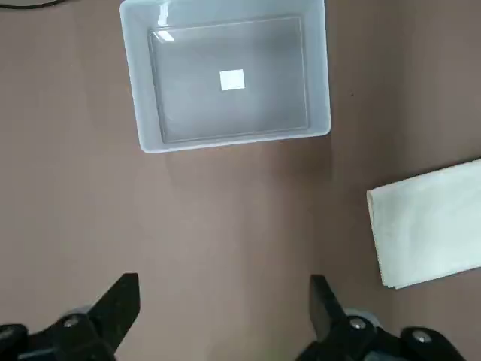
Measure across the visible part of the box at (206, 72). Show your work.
Actual size ~ 32.7 cm
Edge pixels: (130, 77), (326, 66)
Size in pixels = sqrt((326 - 130)**2 + (77 - 66)**2) = 196 px
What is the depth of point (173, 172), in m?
0.599
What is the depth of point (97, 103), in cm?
57.6
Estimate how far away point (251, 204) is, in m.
0.611
